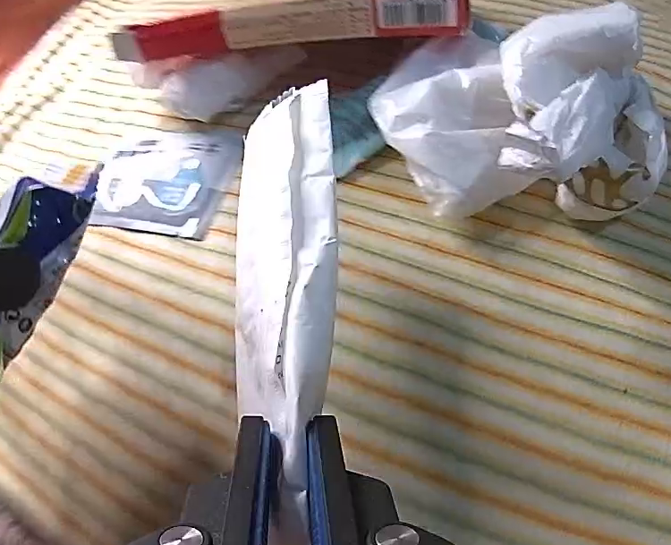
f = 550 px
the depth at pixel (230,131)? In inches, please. 9.6
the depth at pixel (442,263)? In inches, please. 7.4
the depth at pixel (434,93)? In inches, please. 7.4
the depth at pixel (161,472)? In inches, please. 6.7
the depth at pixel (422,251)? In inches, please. 7.5
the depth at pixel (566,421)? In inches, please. 5.9
